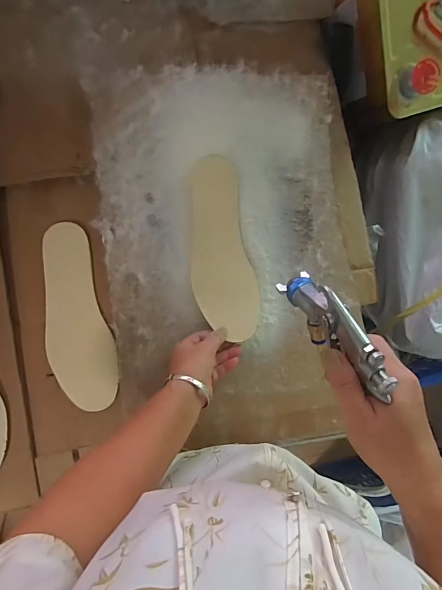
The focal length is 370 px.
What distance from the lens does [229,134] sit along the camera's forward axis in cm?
58.2

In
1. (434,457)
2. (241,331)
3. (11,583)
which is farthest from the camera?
(241,331)

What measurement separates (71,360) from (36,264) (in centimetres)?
14.7

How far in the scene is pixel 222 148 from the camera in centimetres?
58.0

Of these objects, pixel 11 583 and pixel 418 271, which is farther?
pixel 418 271

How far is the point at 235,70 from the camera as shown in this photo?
59.9 cm

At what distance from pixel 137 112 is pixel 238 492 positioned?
1.718 feet

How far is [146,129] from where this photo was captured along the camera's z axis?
22.65 inches

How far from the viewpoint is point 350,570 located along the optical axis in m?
0.223

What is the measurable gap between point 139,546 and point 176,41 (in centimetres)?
68.2

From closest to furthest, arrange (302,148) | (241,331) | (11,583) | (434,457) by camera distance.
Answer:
(11,583) < (434,457) < (241,331) < (302,148)

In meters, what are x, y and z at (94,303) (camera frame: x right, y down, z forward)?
(-0.182, 0.016, 0.551)

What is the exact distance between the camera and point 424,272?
0.653 meters

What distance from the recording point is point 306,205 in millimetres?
594

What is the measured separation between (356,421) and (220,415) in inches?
11.70

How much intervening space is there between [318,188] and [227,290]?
21.4 centimetres

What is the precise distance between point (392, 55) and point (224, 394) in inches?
22.51

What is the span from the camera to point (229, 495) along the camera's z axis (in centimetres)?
28.0

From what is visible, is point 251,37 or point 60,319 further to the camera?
point 251,37

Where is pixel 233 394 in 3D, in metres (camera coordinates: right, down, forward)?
(0.019, 0.153, 0.550)

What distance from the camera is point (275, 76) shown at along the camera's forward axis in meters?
0.607

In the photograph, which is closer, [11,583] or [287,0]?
[11,583]

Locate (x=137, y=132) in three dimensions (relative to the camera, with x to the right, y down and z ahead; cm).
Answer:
(-11.8, -22.6, 57.3)
